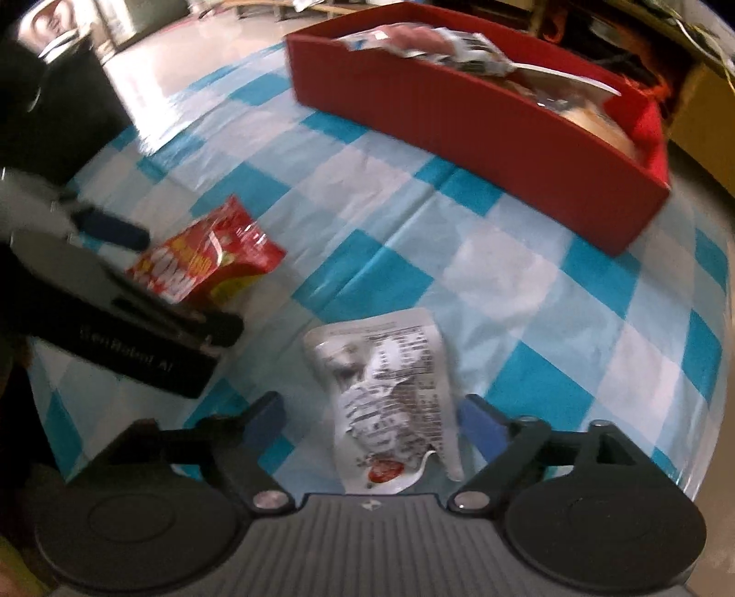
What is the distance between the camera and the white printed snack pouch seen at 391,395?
It's 15.1 centimeters away.

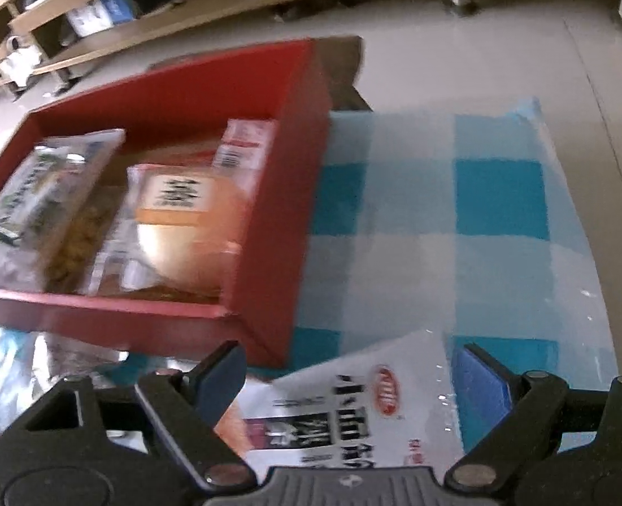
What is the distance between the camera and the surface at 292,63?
It's 25.7 centimeters away.

